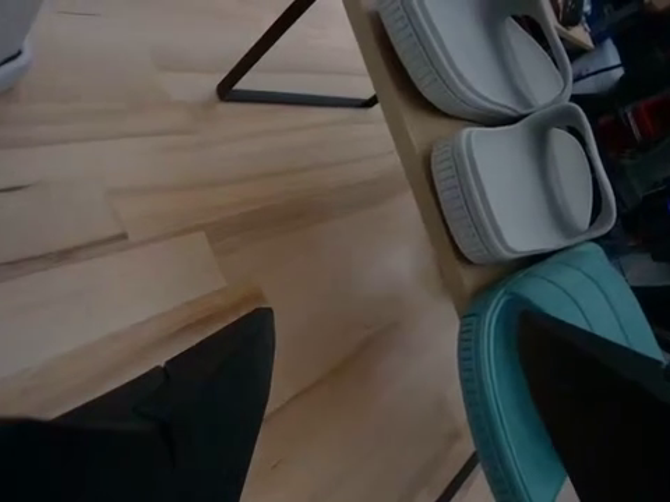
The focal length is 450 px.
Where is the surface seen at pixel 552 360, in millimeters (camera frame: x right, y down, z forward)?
(43, 22, 88)

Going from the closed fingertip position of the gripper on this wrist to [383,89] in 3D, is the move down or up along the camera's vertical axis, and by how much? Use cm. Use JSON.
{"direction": "up", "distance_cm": 11.5}

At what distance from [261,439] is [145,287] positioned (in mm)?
126

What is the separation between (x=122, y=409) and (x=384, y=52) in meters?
0.24

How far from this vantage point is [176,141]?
0.32 meters

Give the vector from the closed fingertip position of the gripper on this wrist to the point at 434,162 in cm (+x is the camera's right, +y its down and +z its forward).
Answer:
(4.0, -6.8, 13.6)

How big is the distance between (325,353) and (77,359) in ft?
0.59

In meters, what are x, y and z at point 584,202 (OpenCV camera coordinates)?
(0.191, -0.037, 0.336)

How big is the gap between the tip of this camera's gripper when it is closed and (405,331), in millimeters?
342

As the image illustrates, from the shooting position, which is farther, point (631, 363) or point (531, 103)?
point (531, 103)

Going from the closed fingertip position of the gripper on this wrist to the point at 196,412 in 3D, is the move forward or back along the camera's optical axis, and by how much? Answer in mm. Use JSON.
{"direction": "back", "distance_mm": 42}

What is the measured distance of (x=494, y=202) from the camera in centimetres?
23.1

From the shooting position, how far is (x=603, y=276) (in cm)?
24.3

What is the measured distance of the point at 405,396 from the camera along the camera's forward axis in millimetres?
414

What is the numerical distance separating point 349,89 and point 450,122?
0.761 feet

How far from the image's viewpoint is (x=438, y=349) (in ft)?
1.54

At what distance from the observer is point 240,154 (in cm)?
36.1

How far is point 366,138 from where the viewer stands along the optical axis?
48.5cm

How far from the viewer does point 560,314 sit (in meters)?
0.22

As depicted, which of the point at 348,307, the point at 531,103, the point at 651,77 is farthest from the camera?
the point at 651,77

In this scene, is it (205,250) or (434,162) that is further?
(205,250)

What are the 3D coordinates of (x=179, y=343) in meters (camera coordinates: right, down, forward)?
(-0.096, 0.058, 0.284)

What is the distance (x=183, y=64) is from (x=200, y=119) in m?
0.04

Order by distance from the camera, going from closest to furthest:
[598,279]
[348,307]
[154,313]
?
[598,279] < [154,313] < [348,307]

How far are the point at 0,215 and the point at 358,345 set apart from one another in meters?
0.27

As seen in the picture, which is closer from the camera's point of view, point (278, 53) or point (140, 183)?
point (140, 183)

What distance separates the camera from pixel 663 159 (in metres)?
0.60
